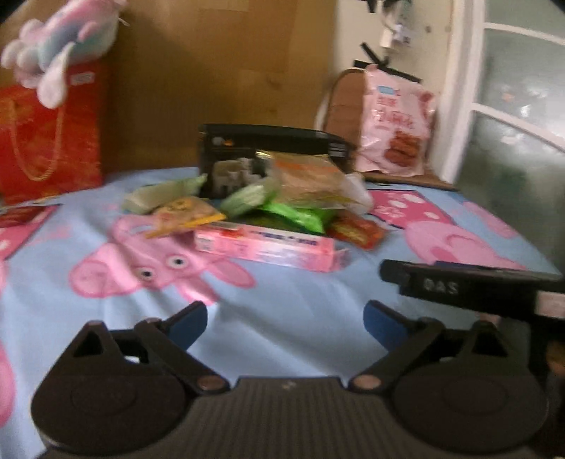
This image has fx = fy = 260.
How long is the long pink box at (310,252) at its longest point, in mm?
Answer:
125 mm
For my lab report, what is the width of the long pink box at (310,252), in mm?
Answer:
28 mm
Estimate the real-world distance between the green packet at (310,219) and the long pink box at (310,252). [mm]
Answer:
44 mm
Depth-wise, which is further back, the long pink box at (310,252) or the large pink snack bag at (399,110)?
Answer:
the large pink snack bag
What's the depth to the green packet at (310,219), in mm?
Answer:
238 mm
